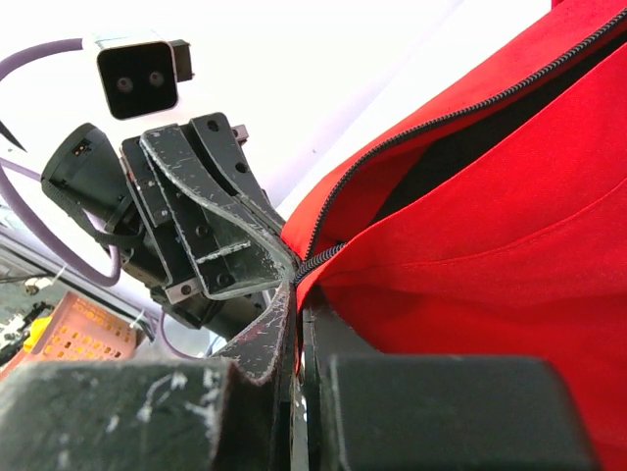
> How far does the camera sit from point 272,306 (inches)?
4.5 in
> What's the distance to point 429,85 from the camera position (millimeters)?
601 mm
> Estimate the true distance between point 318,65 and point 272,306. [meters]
0.704 m
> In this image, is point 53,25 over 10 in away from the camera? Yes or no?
yes
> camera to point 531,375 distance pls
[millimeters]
34 mm
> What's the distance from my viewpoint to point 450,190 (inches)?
6.0 in
